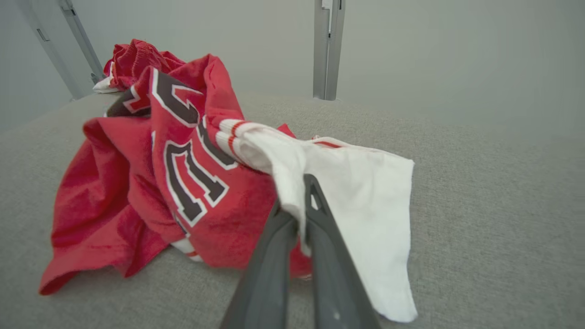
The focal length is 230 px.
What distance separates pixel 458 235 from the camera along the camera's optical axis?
163mm

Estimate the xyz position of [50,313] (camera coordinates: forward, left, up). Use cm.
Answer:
(13.7, 15.8, -9.7)

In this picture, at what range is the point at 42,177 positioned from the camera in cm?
23.2

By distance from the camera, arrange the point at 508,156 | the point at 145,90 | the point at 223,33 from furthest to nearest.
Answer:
the point at 223,33 → the point at 508,156 → the point at 145,90

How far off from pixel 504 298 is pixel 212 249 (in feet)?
0.576

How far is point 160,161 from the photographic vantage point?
12.6 centimetres

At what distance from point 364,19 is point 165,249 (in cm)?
61.0

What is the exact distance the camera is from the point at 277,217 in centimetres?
7.7

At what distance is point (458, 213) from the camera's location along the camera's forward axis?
0.178 metres

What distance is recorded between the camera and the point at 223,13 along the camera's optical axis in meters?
0.636

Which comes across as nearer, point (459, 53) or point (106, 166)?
point (106, 166)

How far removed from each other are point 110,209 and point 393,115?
0.340 metres

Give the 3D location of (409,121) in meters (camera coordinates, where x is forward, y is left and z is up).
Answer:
(0.305, -0.161, 0.060)

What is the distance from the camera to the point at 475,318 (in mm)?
124

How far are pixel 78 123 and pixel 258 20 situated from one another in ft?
1.641

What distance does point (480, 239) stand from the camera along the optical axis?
0.526 feet

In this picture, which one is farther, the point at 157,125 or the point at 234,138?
the point at 157,125

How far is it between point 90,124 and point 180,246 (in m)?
0.097

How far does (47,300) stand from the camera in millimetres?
142

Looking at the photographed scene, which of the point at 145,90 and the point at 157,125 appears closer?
the point at 157,125

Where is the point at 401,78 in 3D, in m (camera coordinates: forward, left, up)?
(0.573, -0.284, 0.222)

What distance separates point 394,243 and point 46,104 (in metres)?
1.035

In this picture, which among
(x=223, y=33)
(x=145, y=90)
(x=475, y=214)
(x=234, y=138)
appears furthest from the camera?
(x=223, y=33)
